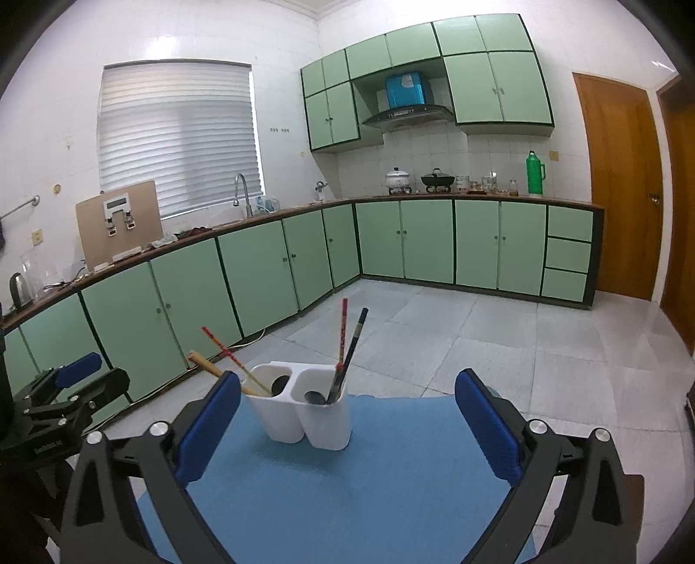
**Question:** What is the true 3D distance from the spot at pixel [395, 129] to the spot at pixel [285, 162]? A rough figure will do. Tell me briefly.
**Answer:** About 4 feet, straight-line.

**Question:** how far away is the spot at pixel [508, 302] from the camera in this shot
A rough figure will do. Tell me briefly.
**Answer:** Estimated at 6 feet.

**Question:** Which has the larger depth value, the spot at pixel [195, 379] or the spot at pixel [395, 129]? Answer in a sentence.
**Answer:** The spot at pixel [395, 129] is the farther one.

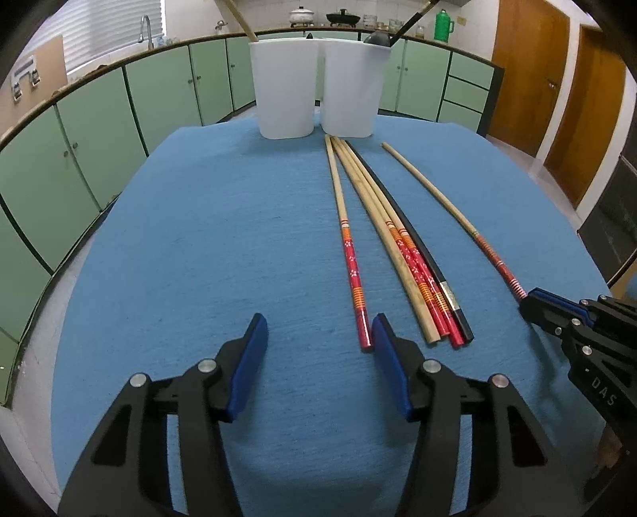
**Question:** Which has the larger depth value, the spot at pixel [298, 209] or the spot at pixel [434, 175]? Answer in a sentence.
**Answer:** The spot at pixel [434, 175] is the farther one.

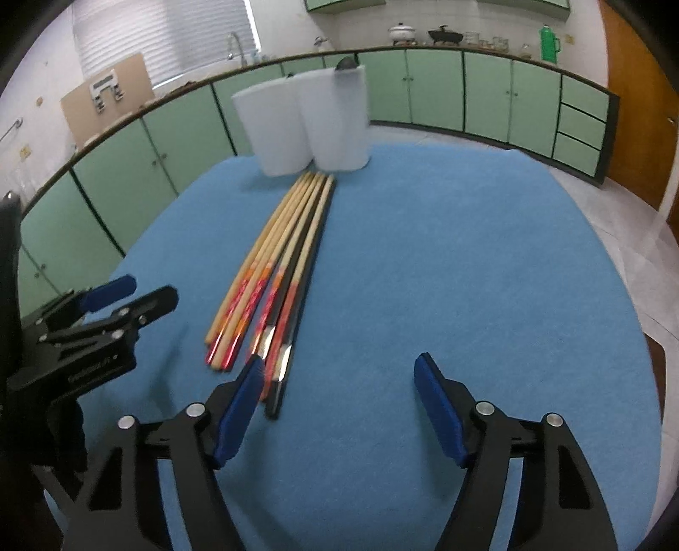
**Question:** Which has the larger depth value, the spot at pixel [170, 476] or the spot at pixel [171, 142]? Answer in a sentence.
**Answer:** The spot at pixel [171, 142] is the farther one.

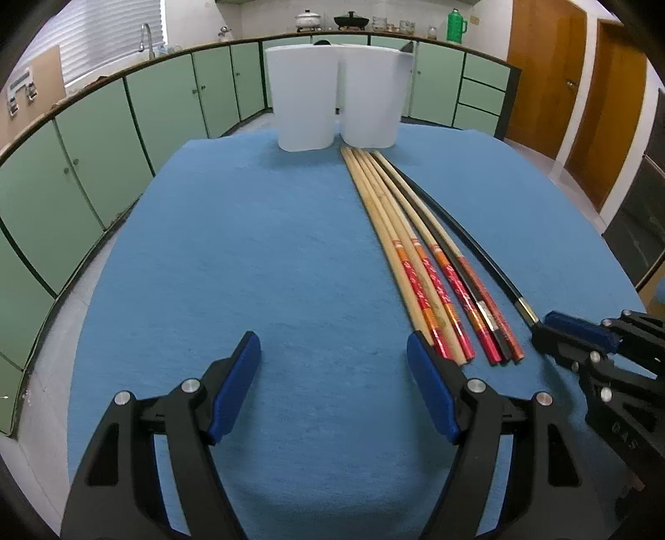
**Question:** Which has the larger depth value, the spot at pixel [389, 448] or the spot at pixel [504, 110]? Answer in a sentence.
**Answer:** The spot at pixel [504, 110] is the farther one.

